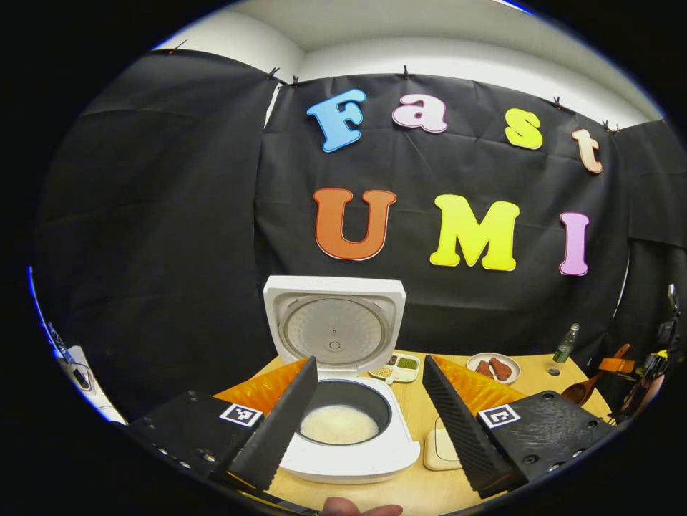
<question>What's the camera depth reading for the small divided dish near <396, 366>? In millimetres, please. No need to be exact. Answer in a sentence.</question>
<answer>It's 600 mm away.</answer>
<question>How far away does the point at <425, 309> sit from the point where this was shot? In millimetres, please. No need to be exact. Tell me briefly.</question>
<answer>766 mm.</answer>
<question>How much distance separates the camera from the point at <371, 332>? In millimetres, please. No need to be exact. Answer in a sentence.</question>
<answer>It's roughly 382 mm from the lens.</answer>
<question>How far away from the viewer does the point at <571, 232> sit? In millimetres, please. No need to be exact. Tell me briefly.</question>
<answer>Roughly 525 mm from the viewpoint.</answer>
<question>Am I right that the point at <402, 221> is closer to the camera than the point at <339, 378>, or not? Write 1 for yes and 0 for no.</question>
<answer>0</answer>
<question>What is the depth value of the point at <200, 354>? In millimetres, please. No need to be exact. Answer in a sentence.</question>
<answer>It's 691 mm away.</answer>
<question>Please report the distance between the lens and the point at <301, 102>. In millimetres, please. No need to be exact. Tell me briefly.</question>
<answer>Estimated at 818 mm.</answer>
